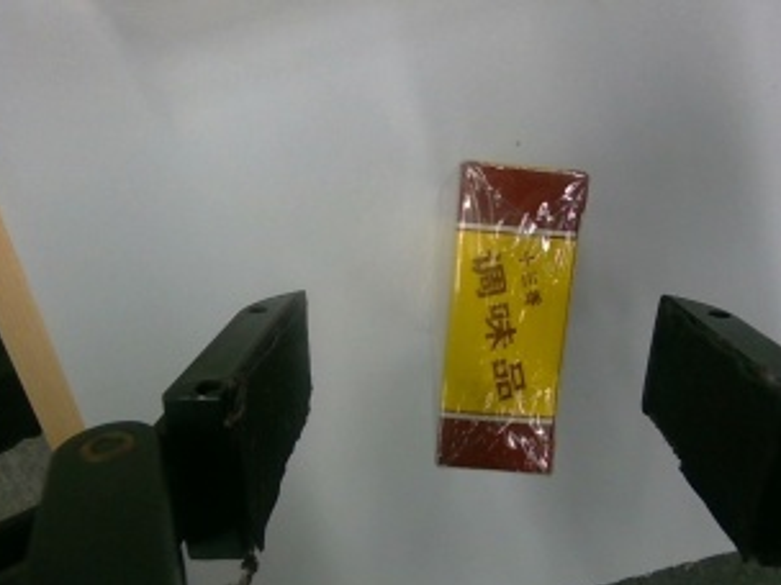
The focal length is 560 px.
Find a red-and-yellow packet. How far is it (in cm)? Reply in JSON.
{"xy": [489, 375], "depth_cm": 10.7}
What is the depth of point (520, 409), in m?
0.108
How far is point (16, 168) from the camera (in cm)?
21.7
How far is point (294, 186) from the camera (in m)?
0.219
